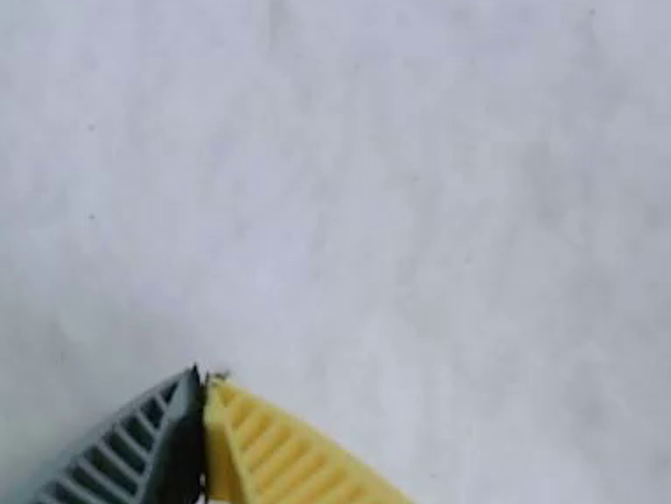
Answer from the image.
* **point column 403, row 42 depth (m):** 0.157
* **camera depth of point column 184, row 83 (m):** 0.151
* **lens-to-point column 267, row 489 distance (m):** 0.101
* **point column 226, row 441 depth estimate (m):** 0.112
* **point column 614, row 174 camera distance (m):** 0.155
* **point column 212, row 79 to point column 226, row 441 straight line (m):** 0.073
* **point column 37, row 287 depth value (m):** 0.141
